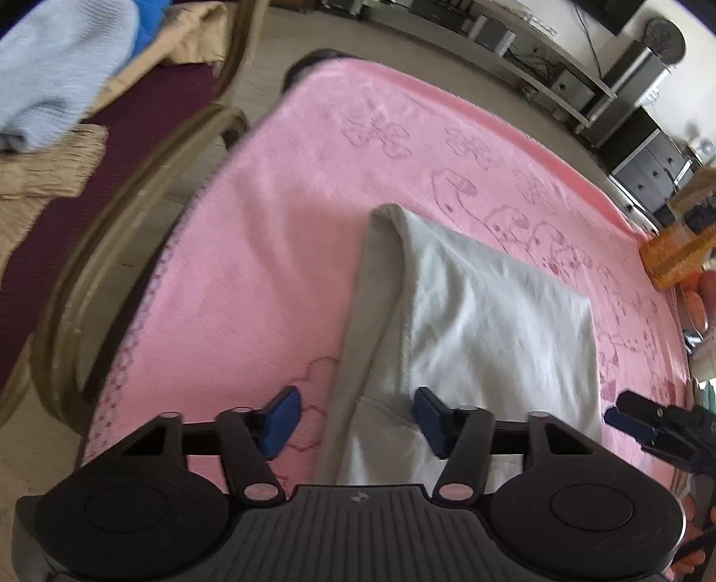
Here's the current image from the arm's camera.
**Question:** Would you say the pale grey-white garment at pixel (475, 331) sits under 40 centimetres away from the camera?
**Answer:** yes

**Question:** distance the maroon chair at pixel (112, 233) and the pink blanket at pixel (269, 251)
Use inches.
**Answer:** roughly 3.7 inches

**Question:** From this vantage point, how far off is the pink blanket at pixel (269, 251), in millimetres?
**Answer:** roughly 187 millimetres

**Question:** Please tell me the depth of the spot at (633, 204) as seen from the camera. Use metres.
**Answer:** roughly 1.551 metres

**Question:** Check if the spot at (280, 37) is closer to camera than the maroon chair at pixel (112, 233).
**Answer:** no

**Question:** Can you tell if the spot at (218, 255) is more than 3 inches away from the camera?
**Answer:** yes

